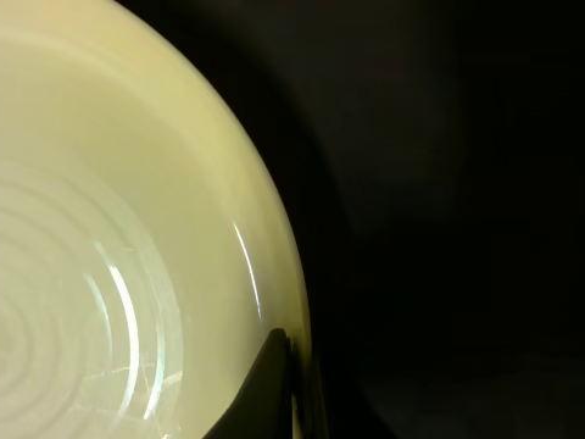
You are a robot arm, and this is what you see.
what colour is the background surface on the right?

black or very dark

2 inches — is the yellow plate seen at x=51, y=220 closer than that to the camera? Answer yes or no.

No

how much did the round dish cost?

i can't tell its price from the photo.

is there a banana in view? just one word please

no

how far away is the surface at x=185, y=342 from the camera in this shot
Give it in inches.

4.2 inches

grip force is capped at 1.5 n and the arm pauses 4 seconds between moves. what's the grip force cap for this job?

the grip force is capped at 1.5 n.

